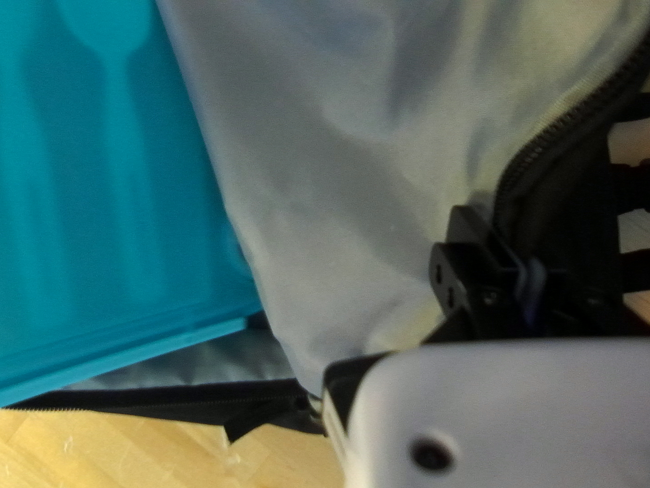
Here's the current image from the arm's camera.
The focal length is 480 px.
[request] quick q: the spot at pixel [89, 423] under 13 cm from the cam? Return a boolean.
[reply] False
[request] Hey, which is nearer the camera, the spot at pixel [348, 454] or the spot at pixel [318, 249]? Tell me briefly.
[reply] The spot at pixel [348, 454] sits closer.
[request] Determine whether the backpack at [376, 180] is positioned at a distance of less than 27 cm from the camera. Return a boolean.
[reply] True
[request] How far away from the viewer does the spot at pixel [199, 91] sit in cm? Tell me briefly.
[reply] 19.8 cm from the camera.
[request] Need depth of the spot at pixel [286, 112] from the camera. Give it in cm. Tell me briefly.
[reply] Around 19.8 cm.
[request] What depth does the camera see the spot at pixel [538, 354] at in cm? Tell me briefly.
[reply] It's about 8.2 cm away.
